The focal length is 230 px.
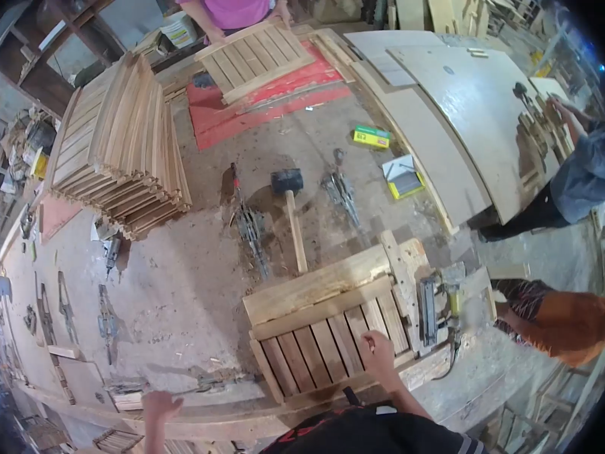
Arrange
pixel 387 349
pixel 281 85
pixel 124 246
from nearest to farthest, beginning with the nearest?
pixel 387 349
pixel 124 246
pixel 281 85

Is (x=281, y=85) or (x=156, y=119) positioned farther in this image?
(x=281, y=85)

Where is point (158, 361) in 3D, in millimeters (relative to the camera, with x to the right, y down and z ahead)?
(-512, 492, 621)

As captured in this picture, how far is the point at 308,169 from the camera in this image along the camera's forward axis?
2.432ft

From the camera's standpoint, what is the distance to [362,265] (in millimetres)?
637

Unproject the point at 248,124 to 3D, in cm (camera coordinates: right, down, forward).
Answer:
(-19.4, -37.7, 78.2)

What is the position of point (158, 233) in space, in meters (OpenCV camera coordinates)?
(-0.513, 0.024, 0.717)

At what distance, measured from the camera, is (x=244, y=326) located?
0.65 meters

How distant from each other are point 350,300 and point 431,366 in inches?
14.39

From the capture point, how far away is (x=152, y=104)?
57.7cm

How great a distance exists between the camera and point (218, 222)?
28.20 inches

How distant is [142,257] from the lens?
2.299 feet

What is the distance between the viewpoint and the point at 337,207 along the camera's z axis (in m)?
0.71

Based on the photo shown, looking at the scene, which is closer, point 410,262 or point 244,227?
point 410,262

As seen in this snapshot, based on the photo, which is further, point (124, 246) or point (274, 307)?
point (124, 246)

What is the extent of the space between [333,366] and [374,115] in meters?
0.85

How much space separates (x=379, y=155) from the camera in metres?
0.74

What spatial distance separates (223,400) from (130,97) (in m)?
0.99

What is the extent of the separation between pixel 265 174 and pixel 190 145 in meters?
0.34

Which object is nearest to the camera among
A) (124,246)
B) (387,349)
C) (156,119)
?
(387,349)

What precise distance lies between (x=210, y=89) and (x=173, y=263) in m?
0.71

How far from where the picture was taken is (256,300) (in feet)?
2.03

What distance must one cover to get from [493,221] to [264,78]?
1123 mm
